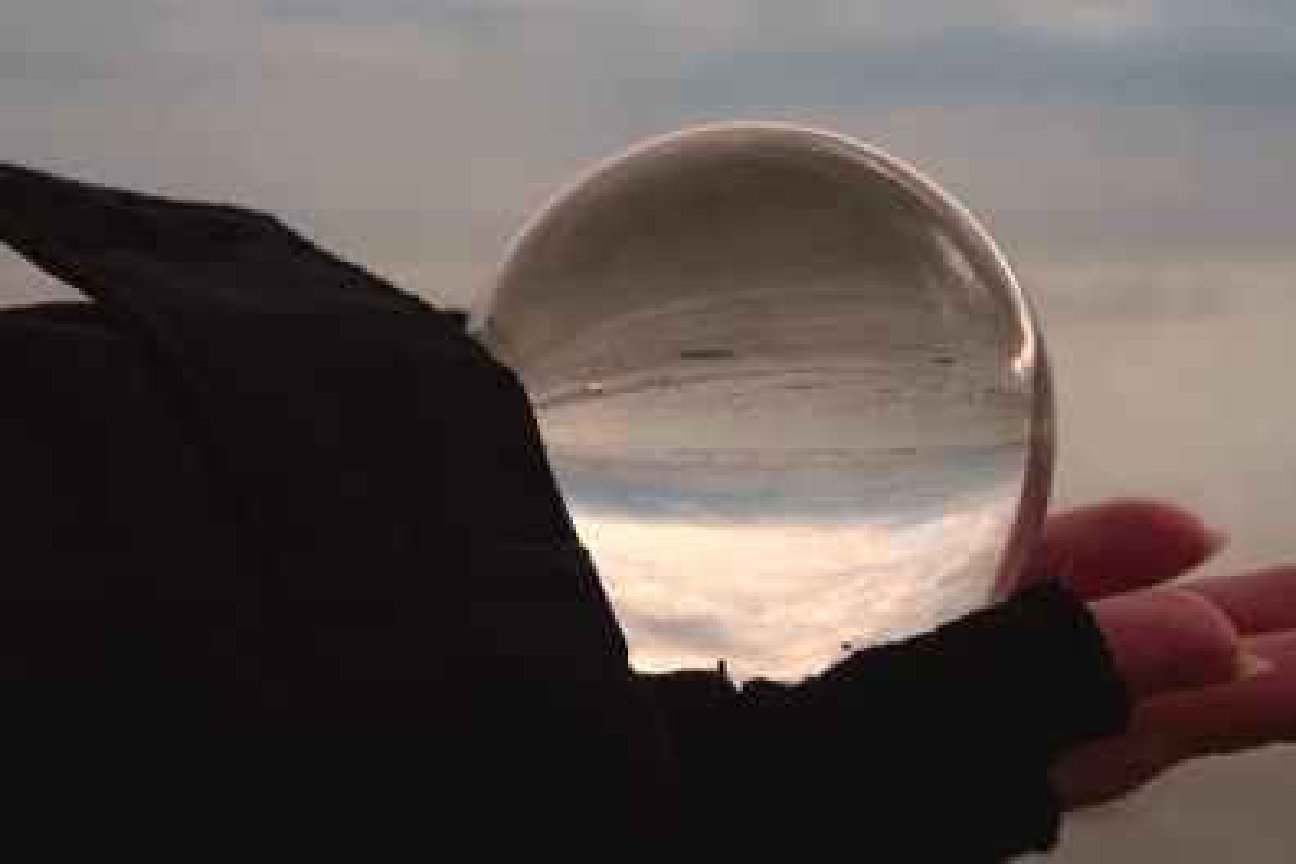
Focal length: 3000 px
Tell me if the glass sphere is wider than 3.9cm.
yes

